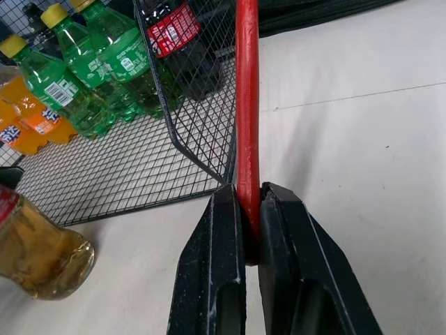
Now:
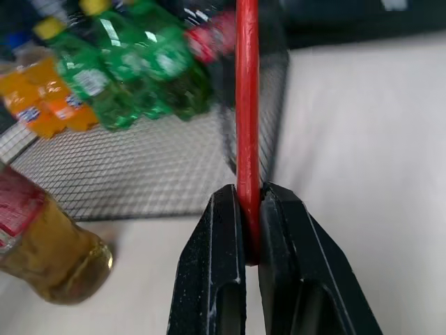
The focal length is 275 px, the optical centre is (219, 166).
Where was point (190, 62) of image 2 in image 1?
[151, 60]
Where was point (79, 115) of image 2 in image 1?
[57, 128]
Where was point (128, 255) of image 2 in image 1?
[110, 249]
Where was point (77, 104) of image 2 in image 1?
[54, 117]
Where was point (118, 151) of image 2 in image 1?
[99, 156]
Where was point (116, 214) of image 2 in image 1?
[98, 214]
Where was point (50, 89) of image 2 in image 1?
[25, 106]
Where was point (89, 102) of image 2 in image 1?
[65, 114]
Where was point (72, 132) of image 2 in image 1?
[54, 146]
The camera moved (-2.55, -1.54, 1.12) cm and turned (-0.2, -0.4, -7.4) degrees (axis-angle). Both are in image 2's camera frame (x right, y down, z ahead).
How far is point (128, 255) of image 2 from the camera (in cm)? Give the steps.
In image 1: (110, 249)
Lens distortion: small
With the camera's turn undone = (110, 249) rotated by (0.2, 0.4, 7.4) degrees = (103, 233)
Disparity in x = 103 − 128 = -25 px
Pixels from centre = 103 − 219 = -116 px
Depth = (focal length × move right − pixels from centre × move ahead) / disparity = (275 × (-2.55) − (-116) × 1.12) / (-25) = (-701.25 − (-129.92)) / (-25) = -571.33 / (-25) = 22.9 cm
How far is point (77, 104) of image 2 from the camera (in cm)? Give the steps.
In image 1: (54, 117)
Lens distortion: small
With the camera's turn undone = (54, 117) rotated by (0.2, 0.4, 7.4) degrees = (64, 96)
Disparity in x = 64 − 77 = -13 px
Pixels from centre = 64 − 219 = -155 px
Depth = (focal length × move right − pixels from centre × move ahead) / disparity = (275 × (-2.55) − (-155) × 1.12) / (-13) = (-701.25 − (-173.6)) / (-13) = -527.65 / (-13) = 40.6 cm
